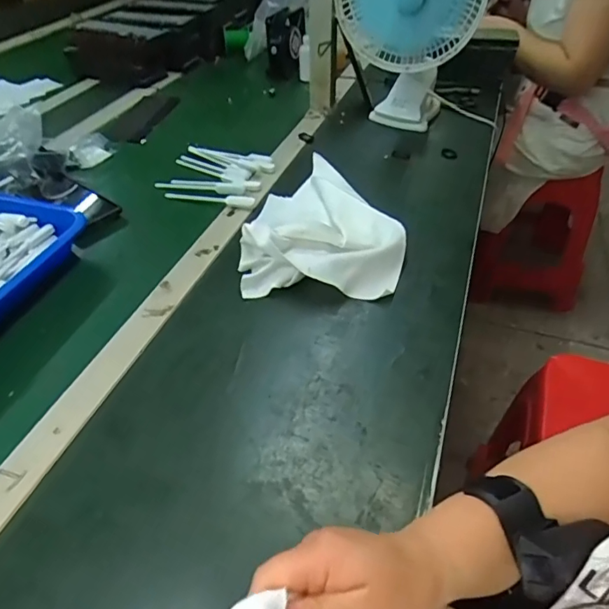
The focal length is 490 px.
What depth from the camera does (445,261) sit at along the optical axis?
1.957ft

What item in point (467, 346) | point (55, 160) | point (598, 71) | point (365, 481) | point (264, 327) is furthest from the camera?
point (467, 346)

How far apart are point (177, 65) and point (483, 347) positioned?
1178mm

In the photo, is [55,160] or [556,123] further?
[556,123]

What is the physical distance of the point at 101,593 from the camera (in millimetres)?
328

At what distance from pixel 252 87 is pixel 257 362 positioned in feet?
2.650

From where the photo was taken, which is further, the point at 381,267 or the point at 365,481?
the point at 381,267

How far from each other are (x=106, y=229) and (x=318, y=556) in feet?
1.766

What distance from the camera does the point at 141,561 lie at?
1.131ft

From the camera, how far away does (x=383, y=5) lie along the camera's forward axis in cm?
77.4

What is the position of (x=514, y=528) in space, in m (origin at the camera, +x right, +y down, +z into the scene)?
(0.133, 0.141, 0.309)

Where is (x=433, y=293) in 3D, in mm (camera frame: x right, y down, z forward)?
(147, -12, 557)

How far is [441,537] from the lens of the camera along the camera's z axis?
297 millimetres

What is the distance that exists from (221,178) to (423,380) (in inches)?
18.12

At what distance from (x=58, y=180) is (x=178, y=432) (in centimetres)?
53.8

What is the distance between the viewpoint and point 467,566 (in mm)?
295

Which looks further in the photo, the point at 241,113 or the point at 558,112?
the point at 558,112

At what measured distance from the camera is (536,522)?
31.3cm

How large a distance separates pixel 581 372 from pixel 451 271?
0.484 m

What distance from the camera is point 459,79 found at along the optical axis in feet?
3.278

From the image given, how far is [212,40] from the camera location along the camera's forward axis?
4.041ft

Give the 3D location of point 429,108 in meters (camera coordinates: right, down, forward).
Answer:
(0.227, -0.357, 0.894)

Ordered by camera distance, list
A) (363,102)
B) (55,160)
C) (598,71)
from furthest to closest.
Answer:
1. (598,71)
2. (363,102)
3. (55,160)
